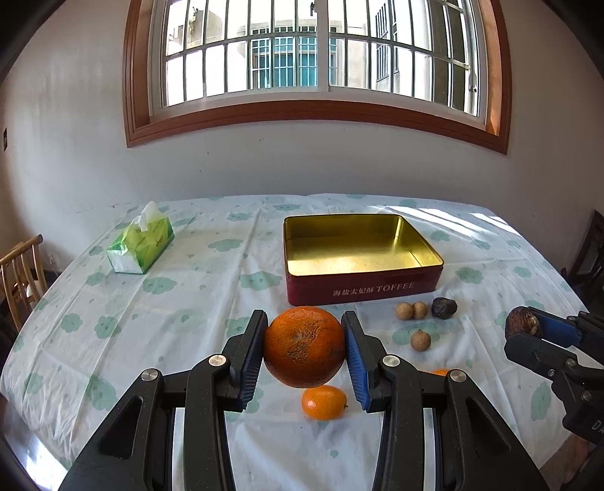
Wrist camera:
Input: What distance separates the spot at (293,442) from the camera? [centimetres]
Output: 16.1 cm.
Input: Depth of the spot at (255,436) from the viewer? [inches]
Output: The spot at (255,436) sits about 6.5 in away.
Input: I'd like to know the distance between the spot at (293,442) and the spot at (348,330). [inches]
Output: Around 5.9 in.
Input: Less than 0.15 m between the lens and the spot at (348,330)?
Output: yes
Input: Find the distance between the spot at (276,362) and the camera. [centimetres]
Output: Roughly 9.6 cm from the viewpoint.
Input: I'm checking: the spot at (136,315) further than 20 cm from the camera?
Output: yes
